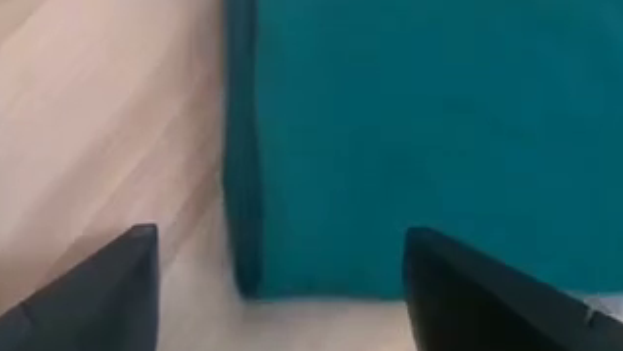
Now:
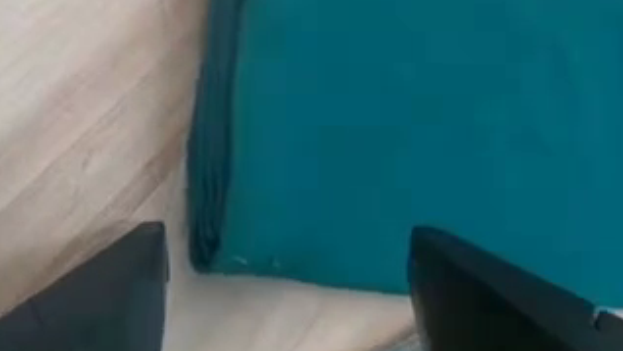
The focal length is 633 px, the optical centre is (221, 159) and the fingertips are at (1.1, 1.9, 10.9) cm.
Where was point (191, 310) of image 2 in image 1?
[250, 338]
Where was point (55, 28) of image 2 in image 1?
[81, 93]
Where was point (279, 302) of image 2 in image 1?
[334, 323]
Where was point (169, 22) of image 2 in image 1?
[184, 75]
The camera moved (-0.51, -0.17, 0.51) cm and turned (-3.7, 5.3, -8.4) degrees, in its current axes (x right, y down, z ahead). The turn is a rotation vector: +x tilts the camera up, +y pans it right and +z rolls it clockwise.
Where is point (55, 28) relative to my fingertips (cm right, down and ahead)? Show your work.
Match in image 1: (81, 93)
Lens distortion: small
Corrected for the turn = (81, 93) rotated by (3.7, -5.3, 8.4) degrees = (31, 24)
Parallax in x = 31 − 55 = -24 px
Pixels from centre = 31 − 221 = -190 px
Depth = (focal length × move right − pixels from centre × move ahead) ÷ parallax = (633 × (-0.51) − (-190) × 0.51) ÷ (-24) = (-322.83 − (-96.9)) ÷ (-24) = -225.93 ÷ (-24) = 9.4 cm
Right of the camera = (x − centre x) × depth ÷ focal length = (55 − 221) × 9.4 ÷ 633 = -2.5 cm
Down from the camera = (y − centre y) × depth ÷ focal length = (28 − 159) × 9.4 ÷ 633 = -1.9 cm
From the fingertips = (right, down, depth) − fingertips = (-2.5, -1.9, 9.4) − (1.1, 1.9, 10.9) = (-3.6, -3.8, -1.5) cm
Is that point where the fingertips would close? no
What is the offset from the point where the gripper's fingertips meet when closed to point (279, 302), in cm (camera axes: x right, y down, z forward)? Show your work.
Match in image 1: (334, 323)
Lens distortion: small
Corrected for the turn = (334, 323) rotated by (3.7, -5.3, 8.4) degrees = (252, 289)
Parallax in x = 252 − 279 = -27 px
Pixels from centre = 252 − 221 = 31 px
Depth = (focal length × move right − pixels from centre × move ahead) ÷ parallax = (633 × (-0.51) − 31 × 0.51) ÷ (-27) = (-322.83 − 15.81) ÷ (-27) = -338.64 ÷ (-27) = 12.5 cm
Right of the camera = (x − centre x) × depth ÷ focal length = (279 − 221) × 12.5 ÷ 633 = 1.1 cm
Down from the camera = (y − centre y) × depth ÷ focal length = (302 − 159) × 12.5 ÷ 633 = 2.8 cm
From the fingertips = (right, down, depth) − fingertips = (1.1, 2.8, 12.5) − (1.1, 1.9, 10.9) = (0.0, 0.9, 1.6) cm
Is that point where the fingertips would close? maybe
